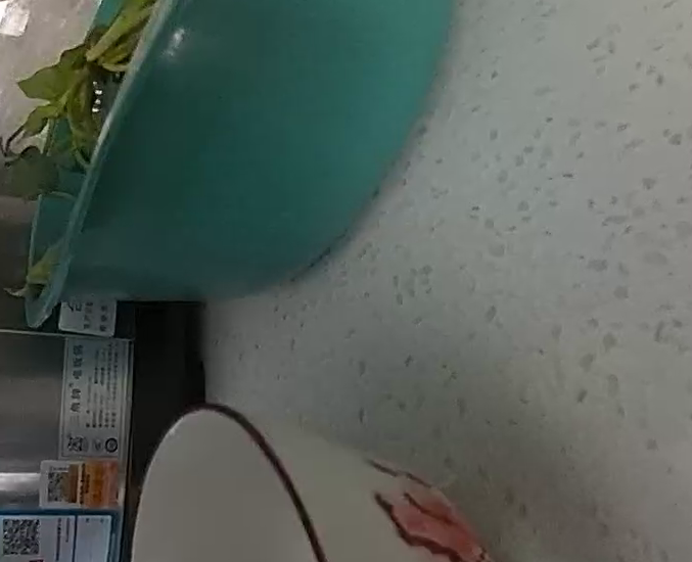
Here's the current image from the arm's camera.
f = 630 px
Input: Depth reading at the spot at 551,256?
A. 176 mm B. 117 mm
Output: B. 117 mm
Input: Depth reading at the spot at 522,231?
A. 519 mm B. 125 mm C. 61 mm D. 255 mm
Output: B. 125 mm
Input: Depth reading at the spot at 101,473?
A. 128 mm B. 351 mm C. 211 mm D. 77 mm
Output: C. 211 mm
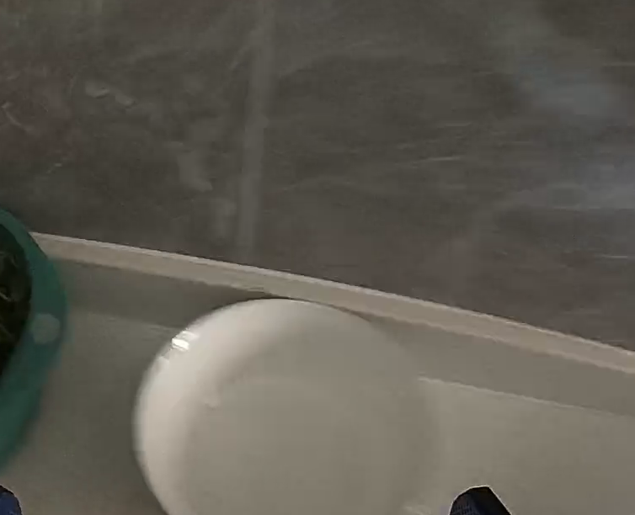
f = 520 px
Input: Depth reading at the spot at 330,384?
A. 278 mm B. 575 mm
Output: A. 278 mm
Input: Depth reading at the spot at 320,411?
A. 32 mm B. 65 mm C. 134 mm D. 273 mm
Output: D. 273 mm
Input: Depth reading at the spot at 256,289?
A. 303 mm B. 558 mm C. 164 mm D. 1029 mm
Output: A. 303 mm
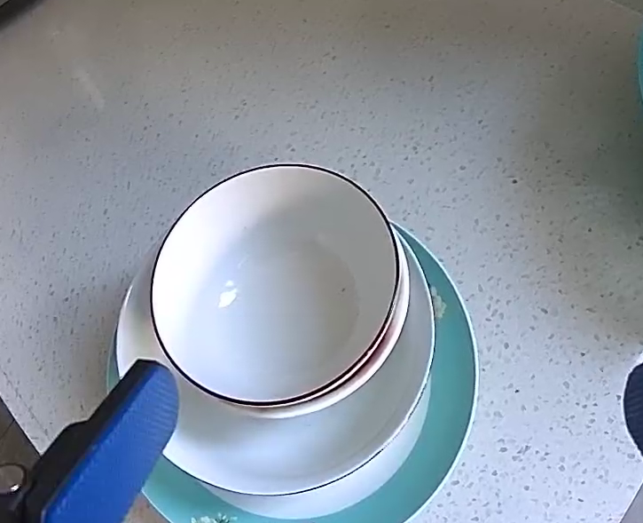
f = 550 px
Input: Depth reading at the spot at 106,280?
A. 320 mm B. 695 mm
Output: A. 320 mm
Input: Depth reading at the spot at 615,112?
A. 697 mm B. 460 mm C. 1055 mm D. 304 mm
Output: D. 304 mm
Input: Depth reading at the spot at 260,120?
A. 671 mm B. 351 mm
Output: B. 351 mm
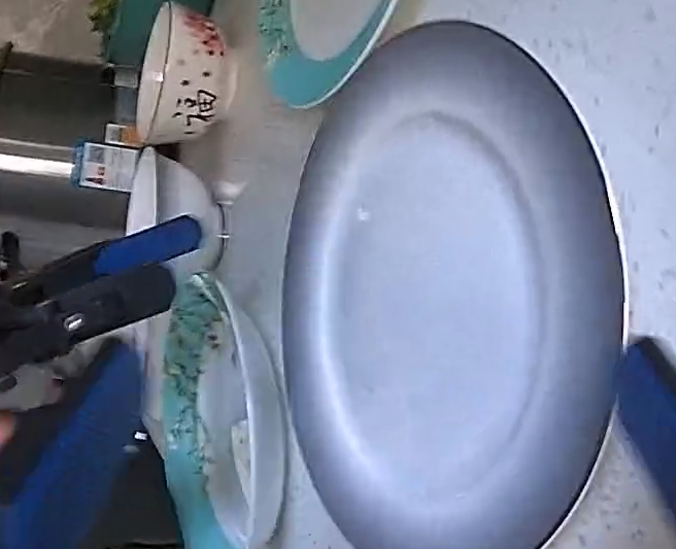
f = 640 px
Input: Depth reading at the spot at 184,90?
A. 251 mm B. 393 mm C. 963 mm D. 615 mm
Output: B. 393 mm
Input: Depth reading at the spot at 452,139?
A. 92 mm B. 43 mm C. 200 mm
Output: C. 200 mm
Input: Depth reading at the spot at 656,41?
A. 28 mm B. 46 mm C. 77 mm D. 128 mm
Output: D. 128 mm
